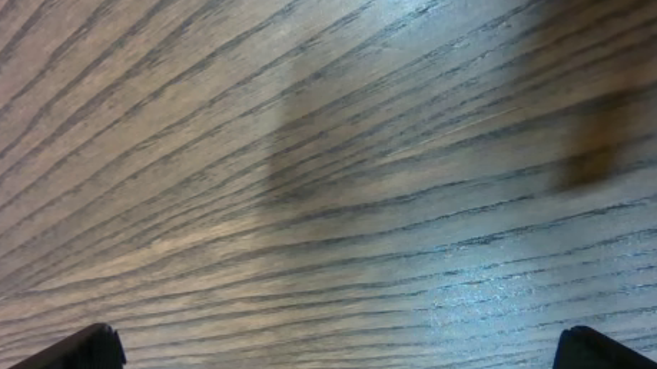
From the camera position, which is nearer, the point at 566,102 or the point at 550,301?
the point at 566,102

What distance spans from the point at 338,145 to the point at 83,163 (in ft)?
0.32

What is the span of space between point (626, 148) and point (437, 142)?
0.04 meters

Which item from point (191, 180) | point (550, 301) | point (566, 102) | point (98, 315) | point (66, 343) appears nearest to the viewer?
point (66, 343)

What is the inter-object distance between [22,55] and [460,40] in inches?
5.48

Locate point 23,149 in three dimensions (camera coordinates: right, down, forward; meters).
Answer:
(-0.112, -0.013, 0.172)

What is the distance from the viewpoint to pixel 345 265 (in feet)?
0.48

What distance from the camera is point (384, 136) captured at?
0.406ft

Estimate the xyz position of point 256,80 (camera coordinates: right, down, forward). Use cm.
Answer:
(-2.0, -2.9, 12.9)

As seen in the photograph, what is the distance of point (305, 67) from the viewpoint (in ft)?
0.40

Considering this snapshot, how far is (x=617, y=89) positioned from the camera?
0.10 meters

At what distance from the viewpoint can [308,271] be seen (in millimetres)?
153

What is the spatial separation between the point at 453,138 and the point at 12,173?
167 millimetres

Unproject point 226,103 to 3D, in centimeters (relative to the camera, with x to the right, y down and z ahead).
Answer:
(-2.9, -2.4, 13.5)

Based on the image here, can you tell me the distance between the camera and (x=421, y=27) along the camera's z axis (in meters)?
0.11

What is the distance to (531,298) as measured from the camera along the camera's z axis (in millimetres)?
130

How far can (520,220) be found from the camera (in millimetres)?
121

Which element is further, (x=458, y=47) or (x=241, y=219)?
(x=241, y=219)

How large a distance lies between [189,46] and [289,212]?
0.06 m

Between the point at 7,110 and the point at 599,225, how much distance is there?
7.61 inches

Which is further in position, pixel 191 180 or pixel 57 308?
pixel 57 308

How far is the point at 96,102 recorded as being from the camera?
0.496 ft

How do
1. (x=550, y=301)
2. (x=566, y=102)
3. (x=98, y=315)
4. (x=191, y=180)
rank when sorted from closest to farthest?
1. (x=566, y=102)
2. (x=550, y=301)
3. (x=191, y=180)
4. (x=98, y=315)
